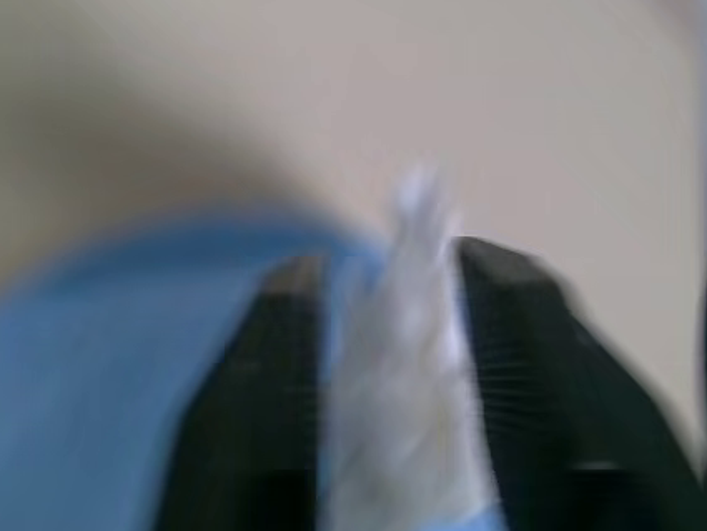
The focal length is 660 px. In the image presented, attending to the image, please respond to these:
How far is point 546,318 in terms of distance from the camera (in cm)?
7.5

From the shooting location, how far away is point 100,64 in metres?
0.177

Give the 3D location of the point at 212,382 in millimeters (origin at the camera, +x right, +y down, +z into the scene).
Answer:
(-15, 12, 70)

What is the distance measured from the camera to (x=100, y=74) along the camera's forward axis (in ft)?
0.579

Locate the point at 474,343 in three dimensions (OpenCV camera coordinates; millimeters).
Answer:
(16, 10, 87)

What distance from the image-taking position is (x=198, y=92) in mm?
194

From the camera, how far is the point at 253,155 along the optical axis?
200 millimetres

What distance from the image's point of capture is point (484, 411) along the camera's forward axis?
0.084 metres

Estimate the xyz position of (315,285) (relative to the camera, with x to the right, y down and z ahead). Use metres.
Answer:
(-0.005, 0.002, 0.082)

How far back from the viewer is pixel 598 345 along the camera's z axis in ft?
0.238

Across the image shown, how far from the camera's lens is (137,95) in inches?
7.14

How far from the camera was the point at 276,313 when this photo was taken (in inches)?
3.03
